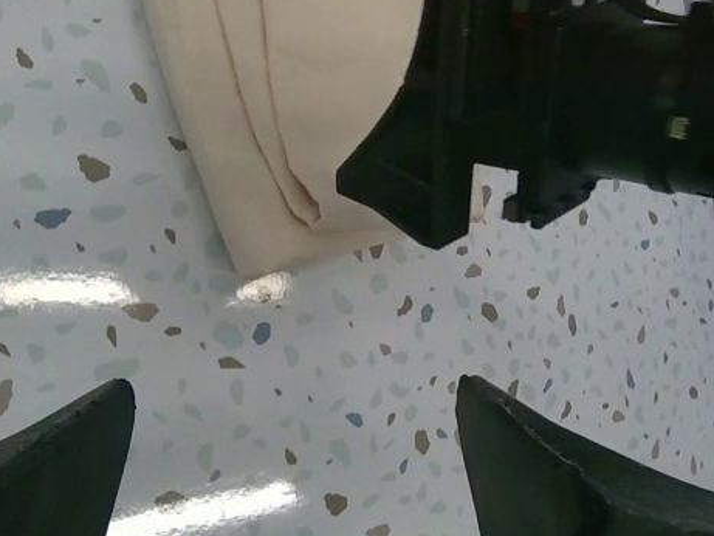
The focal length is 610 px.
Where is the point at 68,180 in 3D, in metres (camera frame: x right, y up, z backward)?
(-0.166, 0.050, -0.339)

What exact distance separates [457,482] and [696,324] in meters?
0.41

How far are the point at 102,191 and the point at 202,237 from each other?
0.215 ft

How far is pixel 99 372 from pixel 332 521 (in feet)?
0.61

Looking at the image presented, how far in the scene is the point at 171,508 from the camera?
34.4 cm

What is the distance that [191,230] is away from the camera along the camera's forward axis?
37.7 centimetres

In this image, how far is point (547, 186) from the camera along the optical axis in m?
0.24

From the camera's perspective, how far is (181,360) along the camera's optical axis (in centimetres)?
36.2

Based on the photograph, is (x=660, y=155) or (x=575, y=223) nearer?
(x=660, y=155)

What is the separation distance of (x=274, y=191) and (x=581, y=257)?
361 mm

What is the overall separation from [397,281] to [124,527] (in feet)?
0.83

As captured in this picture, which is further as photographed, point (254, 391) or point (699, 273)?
point (699, 273)

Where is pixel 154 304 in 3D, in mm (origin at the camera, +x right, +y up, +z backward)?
(-122, -22, -357)

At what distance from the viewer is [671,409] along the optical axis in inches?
26.06

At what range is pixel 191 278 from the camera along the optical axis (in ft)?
1.22

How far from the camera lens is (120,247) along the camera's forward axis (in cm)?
35.0

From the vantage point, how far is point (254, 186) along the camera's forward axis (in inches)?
14.51

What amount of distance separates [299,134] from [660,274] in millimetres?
483

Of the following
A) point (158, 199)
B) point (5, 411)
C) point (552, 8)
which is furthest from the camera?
point (158, 199)

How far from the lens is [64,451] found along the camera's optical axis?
102 millimetres

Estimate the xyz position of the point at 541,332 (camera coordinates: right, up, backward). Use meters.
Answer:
(0.167, -0.059, -0.556)

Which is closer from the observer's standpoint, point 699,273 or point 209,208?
point 209,208

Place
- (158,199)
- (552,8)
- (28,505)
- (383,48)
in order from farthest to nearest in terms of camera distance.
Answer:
(383,48) → (158,199) → (552,8) → (28,505)
